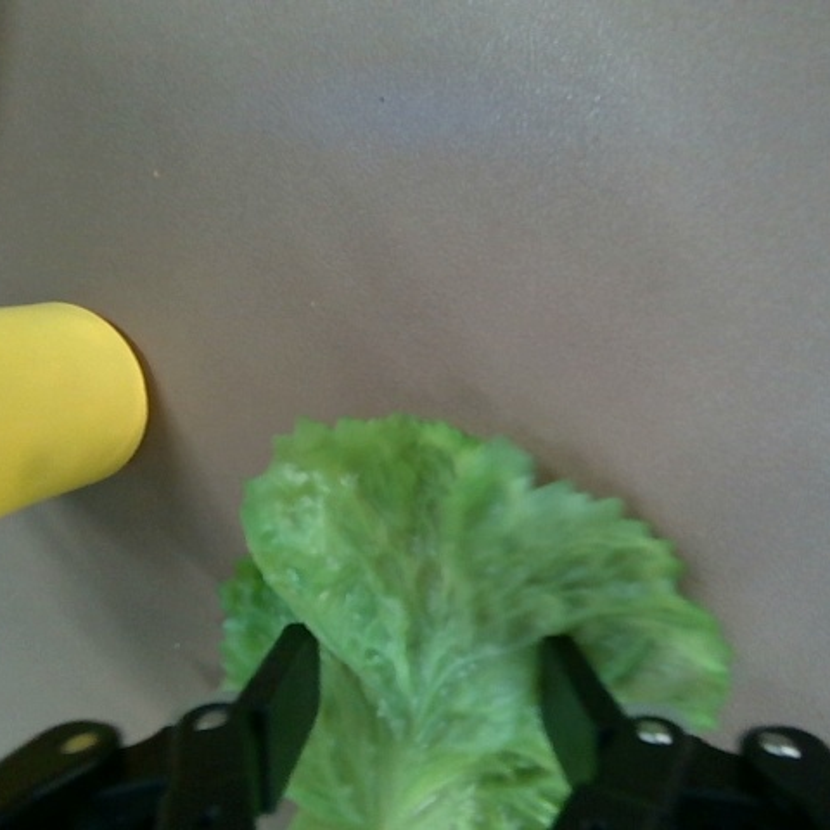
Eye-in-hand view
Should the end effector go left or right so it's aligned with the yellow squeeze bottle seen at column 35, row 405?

Left

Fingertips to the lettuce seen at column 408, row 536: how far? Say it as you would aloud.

Five centimetres

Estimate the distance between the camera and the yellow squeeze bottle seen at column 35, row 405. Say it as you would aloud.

Fourteen centimetres

